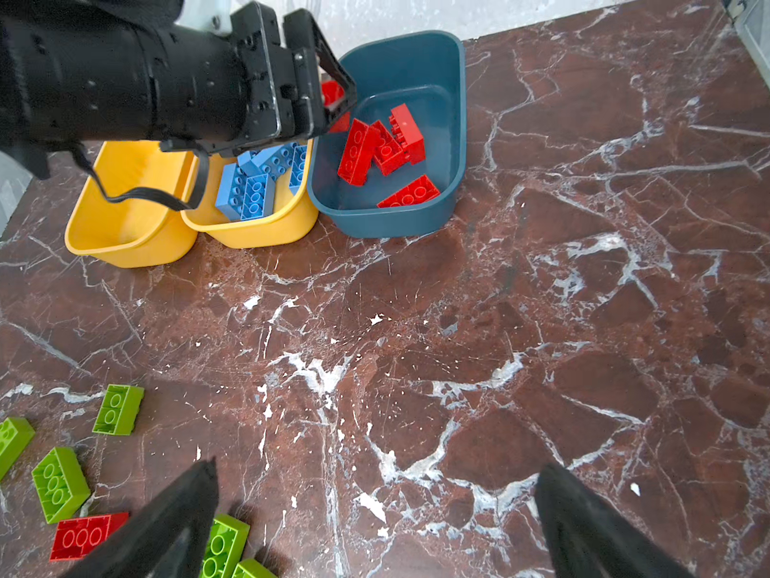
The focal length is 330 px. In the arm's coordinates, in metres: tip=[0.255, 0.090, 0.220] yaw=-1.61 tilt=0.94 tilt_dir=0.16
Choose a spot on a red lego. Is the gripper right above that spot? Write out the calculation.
Red lego: at (81, 534)
Going straight down, the gripper lands at: (433, 463)
Error right in the picture ≈ -0.340 m
Error up in the picture ≈ -0.055 m
Picture right, in the arm's axes = (cos(yaw), sin(yaw)) = (cos(-1.61), sin(-1.61)) = (-0.039, -0.999)
Picture up, in the arm's axes = (-sin(yaw), cos(yaw)) = (0.999, -0.039)
Move = error right × picture right + error up × picture up = -0.340 × (-0.039, -0.999) + (-0.055) × (0.999, -0.039) = (-0.042, 0.342) m
New position = tip + move = (0.255, 0.090) + (-0.042, 0.342) = (0.213, 0.432) m
Length of the move = √((-0.042)² + 0.342²) = 0.345 m
Lined up (within 0.02 m)? 0.345 ≥ 0.02, so no
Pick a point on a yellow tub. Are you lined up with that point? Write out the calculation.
Yellow tub: at (286, 225)
Going straight down, the gripper lands at: (433, 463)
Error right in the picture ≈ -0.140 m
Error up in the picture ≈ 0.226 m
Picture right, in the arm's axes = (cos(yaw), sin(yaw)) = (cos(-1.61), sin(-1.61)) = (-0.039, -0.999)
Picture up, in the arm's axes = (-sin(yaw), cos(yaw)) = (0.999, -0.039)
Move = error right × picture right + error up × picture up = -0.140 × (-0.039, -0.999) + 0.226 × (0.999, -0.039) = (0.231, 0.131) m
New position = tip + move = (0.255, 0.090) + (0.231, 0.131) = (0.486, 0.221) m
Length of the move = √(0.231² + 0.131²) = 0.266 m
Lined up (within 0.02 m)? 0.266 ≥ 0.02, so no
